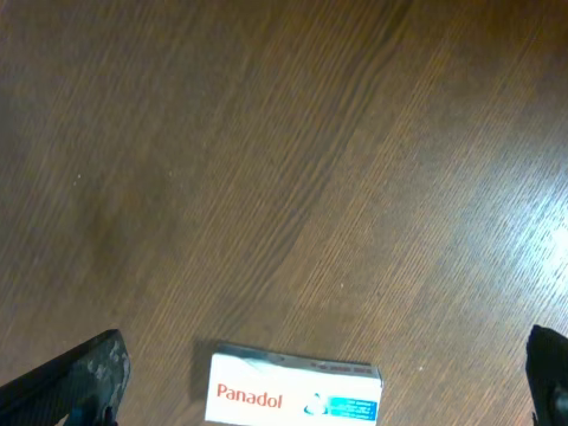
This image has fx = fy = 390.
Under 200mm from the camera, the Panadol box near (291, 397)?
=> no
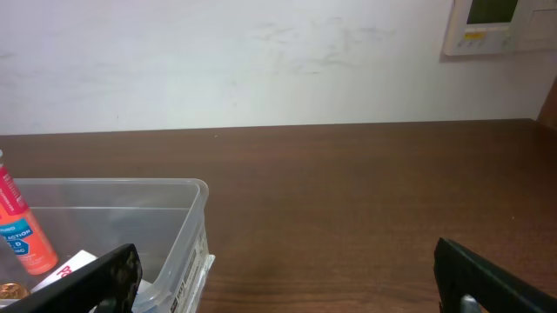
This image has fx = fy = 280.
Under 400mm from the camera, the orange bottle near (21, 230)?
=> yes
